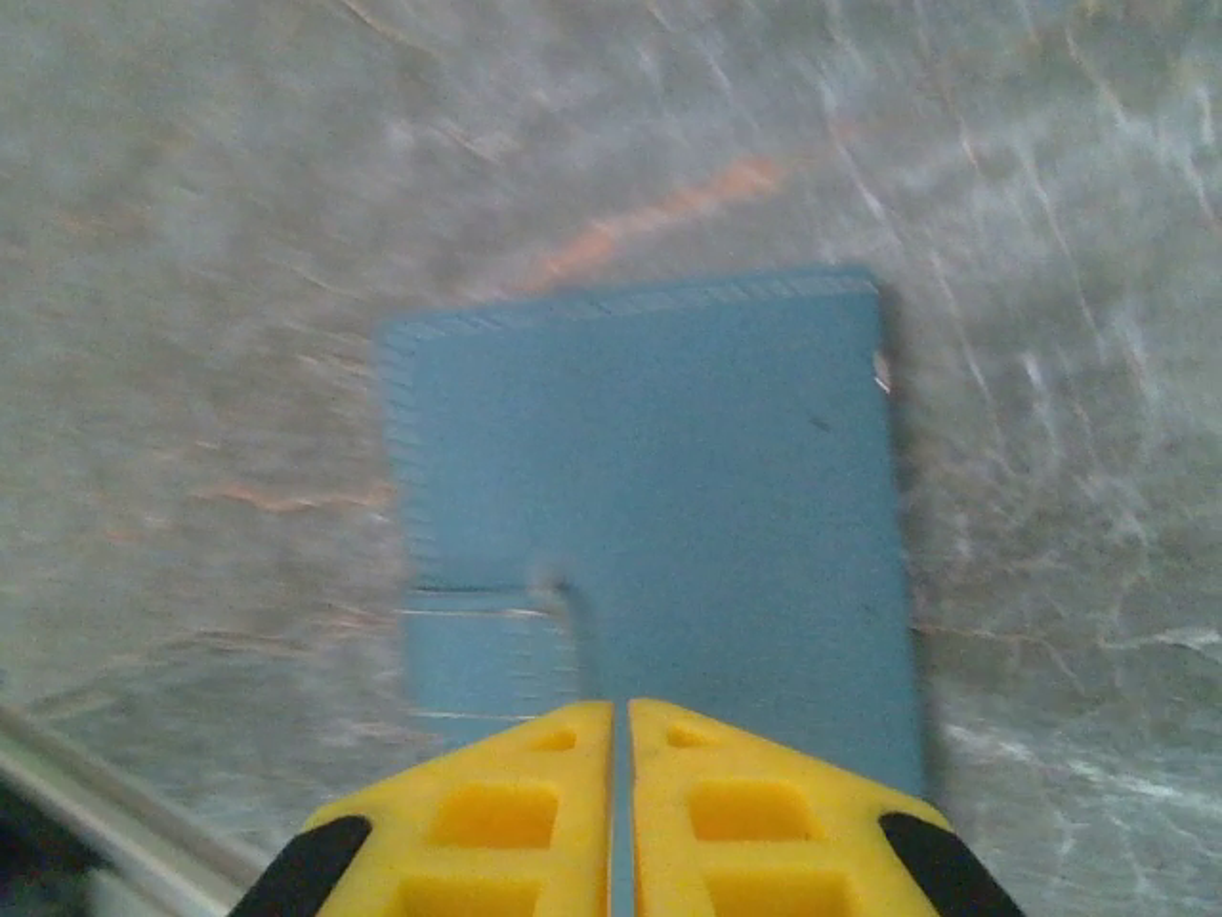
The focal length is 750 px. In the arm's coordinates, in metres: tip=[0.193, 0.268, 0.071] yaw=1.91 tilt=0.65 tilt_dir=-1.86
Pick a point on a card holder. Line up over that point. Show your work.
Card holder: at (726, 497)
Spot straight below the gripper: (747, 636)
Offset right in the picture ≈ -0.005 m
Offset up in the picture ≈ 0.023 m
Picture right, in the arm's axes = (cos(yaw), sin(yaw)) = (cos(1.91), sin(1.91)) = (-0.333, 0.943)
Picture up, in the arm's axes = (-sin(yaw), cos(yaw)) = (-0.943, -0.333)
Move = offset right × picture right + offset up × picture up = -0.005 × (-0.333, 0.943) + 0.023 × (-0.943, -0.333) = (-0.020, -0.012) m
Goal = tip + move = (0.193, 0.268) + (-0.020, -0.012) = (0.173, 0.256) m
Length of the move = √((-0.020)² + (-0.012)²) = 0.023 m
Lined up before the move (within 0.02 m)? 0.023 ≥ 0.02, so no
